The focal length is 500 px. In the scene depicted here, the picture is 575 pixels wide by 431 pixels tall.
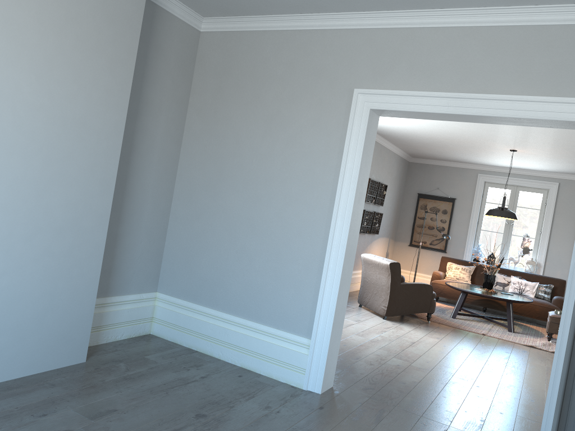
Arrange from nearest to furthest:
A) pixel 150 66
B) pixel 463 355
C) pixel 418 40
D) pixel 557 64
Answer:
pixel 557 64 → pixel 418 40 → pixel 150 66 → pixel 463 355

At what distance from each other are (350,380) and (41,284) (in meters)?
2.38

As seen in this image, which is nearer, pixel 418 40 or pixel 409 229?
pixel 418 40

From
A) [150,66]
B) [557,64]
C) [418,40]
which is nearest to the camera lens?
[557,64]

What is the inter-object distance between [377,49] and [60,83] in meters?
2.11

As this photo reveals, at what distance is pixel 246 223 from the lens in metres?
3.97

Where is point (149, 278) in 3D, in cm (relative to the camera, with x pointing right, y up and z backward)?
(-118, -57, -424)

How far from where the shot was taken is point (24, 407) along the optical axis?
264 cm

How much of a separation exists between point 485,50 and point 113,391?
3.17 m

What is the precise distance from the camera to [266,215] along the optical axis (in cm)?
389

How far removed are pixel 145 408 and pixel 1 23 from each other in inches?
87.8

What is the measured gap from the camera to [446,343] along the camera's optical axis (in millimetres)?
5862

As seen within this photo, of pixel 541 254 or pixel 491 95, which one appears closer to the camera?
pixel 491 95

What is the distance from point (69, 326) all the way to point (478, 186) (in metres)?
8.62

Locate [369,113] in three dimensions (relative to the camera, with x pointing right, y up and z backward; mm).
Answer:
(585, 702, -3544)

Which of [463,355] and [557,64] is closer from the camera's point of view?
[557,64]

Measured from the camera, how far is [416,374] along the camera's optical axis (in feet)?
14.5

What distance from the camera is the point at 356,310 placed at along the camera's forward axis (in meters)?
7.02

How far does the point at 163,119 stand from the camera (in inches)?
161

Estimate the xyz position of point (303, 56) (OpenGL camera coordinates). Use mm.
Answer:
(123, 1195, -3828)

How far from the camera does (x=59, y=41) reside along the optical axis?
288cm

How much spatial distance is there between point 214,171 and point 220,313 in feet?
3.84

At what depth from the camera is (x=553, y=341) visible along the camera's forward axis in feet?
23.1
